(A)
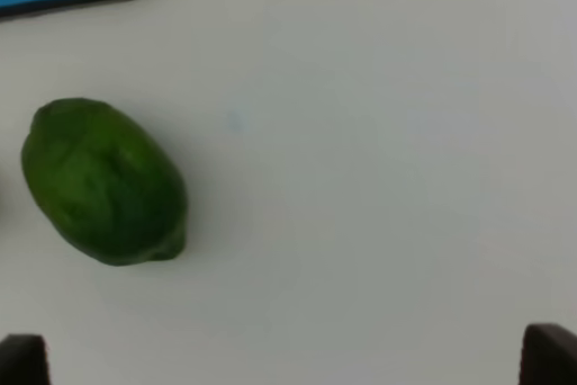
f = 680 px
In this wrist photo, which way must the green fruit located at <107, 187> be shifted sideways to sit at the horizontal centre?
right

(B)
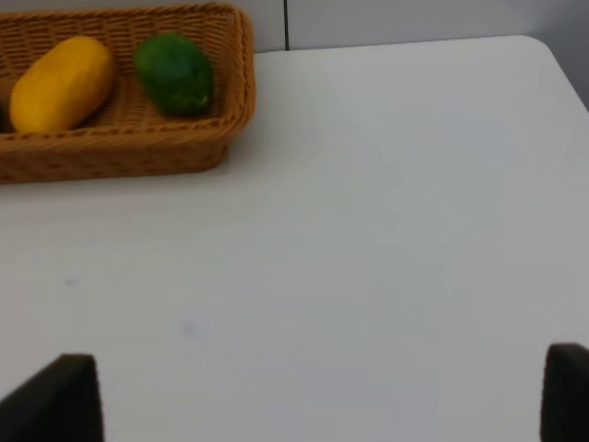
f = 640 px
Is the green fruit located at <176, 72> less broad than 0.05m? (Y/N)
N

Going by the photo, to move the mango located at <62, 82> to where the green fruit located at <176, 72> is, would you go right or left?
right

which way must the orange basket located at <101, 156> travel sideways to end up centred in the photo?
right

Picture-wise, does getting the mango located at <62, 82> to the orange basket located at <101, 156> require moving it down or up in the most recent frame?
down

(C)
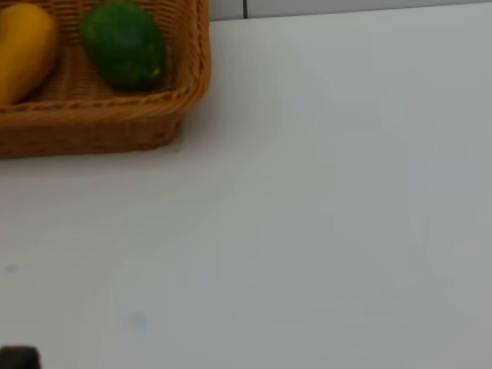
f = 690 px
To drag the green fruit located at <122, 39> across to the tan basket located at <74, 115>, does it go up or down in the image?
down

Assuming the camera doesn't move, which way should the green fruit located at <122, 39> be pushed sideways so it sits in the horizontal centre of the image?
right

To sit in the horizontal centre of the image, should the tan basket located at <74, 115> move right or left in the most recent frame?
right

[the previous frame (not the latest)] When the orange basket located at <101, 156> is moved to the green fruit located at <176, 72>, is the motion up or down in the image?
up

